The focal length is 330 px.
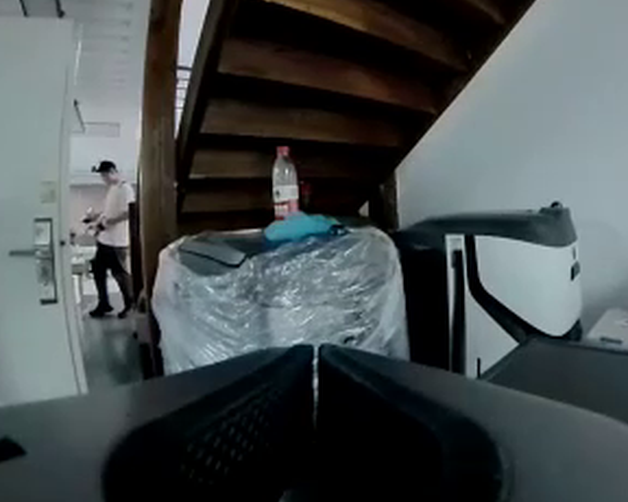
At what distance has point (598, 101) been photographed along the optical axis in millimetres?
967

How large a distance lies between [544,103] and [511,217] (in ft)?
2.057

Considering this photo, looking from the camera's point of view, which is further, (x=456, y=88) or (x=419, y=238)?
(x=456, y=88)

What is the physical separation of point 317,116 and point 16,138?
4.199 ft

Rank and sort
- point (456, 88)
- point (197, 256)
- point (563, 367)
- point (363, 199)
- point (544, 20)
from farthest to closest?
point (363, 199), point (456, 88), point (544, 20), point (197, 256), point (563, 367)

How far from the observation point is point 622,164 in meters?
0.966

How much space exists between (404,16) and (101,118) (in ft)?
14.071

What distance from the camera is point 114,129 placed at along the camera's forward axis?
3943 millimetres

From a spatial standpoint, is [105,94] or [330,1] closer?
[330,1]

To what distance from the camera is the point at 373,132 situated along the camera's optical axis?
1598mm

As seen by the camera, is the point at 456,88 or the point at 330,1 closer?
the point at 330,1

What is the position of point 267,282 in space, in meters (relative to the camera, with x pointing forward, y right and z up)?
(0.619, -0.087, -0.060)

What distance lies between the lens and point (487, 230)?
1.004 meters

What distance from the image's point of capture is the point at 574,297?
3.179 feet

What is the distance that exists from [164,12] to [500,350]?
1.934 m

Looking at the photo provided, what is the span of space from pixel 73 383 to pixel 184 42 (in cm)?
161.1

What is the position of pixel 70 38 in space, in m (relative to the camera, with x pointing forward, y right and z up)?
(0.997, -1.022, 0.831)

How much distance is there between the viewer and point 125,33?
1.996m

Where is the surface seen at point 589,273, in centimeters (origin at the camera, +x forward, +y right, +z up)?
(115.5, 114.8, -13.9)

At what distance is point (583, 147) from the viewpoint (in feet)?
3.513

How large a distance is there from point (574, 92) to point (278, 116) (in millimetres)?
1267

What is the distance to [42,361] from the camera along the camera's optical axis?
1.132 m

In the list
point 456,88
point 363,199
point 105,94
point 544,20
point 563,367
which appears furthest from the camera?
point 105,94
